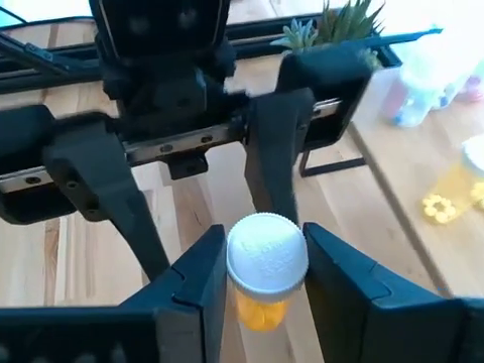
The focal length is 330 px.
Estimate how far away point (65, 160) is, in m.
0.130
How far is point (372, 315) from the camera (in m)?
0.059
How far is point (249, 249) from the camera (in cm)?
10.0
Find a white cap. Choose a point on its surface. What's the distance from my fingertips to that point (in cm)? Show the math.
Where the fingertips would meet: pixel (266, 237), depth ≈ 10.9 cm
White cap: pixel (266, 262), depth ≈ 9.7 cm
Ahead = object depth − fingertip depth = 9.7 − 10.9 = -1.2 cm
Right of the fingertips ≈ -0.1 cm
Down from the fingertips ≈ 0.5 cm
Straight-line distance = √(ahead² + right² + down²) = √((-1.2)² + (-0.1)² + 0.5²) = 1.3 cm
